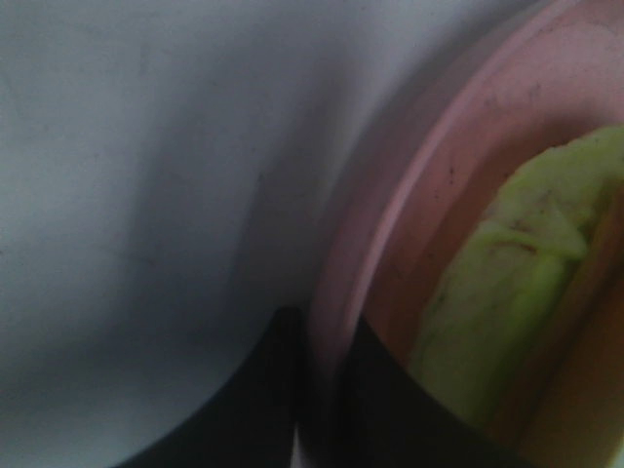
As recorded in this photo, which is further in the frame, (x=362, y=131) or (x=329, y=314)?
(x=362, y=131)

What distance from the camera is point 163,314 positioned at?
0.364 ft

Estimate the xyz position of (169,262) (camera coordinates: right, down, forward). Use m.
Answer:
(-0.032, 0.011, 0.109)

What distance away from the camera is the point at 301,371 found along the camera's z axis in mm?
106

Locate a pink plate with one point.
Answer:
(409, 194)

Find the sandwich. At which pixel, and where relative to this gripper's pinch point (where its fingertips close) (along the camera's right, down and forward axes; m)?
(508,302), offset (0.050, -0.009, 0.004)

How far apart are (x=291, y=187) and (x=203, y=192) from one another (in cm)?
2.2

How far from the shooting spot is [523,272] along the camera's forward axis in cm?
12.5

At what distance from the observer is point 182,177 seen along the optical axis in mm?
107

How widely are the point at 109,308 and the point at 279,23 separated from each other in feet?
0.24

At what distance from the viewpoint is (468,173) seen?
129mm

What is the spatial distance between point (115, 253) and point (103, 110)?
30 millimetres

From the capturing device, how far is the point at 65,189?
0.317 feet

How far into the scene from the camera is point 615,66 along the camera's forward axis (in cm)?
14.3

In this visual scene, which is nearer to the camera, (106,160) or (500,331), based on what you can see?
(106,160)

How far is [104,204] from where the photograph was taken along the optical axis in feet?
0.33

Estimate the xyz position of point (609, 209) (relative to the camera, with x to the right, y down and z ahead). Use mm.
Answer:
(77, -2, 127)

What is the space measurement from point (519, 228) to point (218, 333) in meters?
0.08
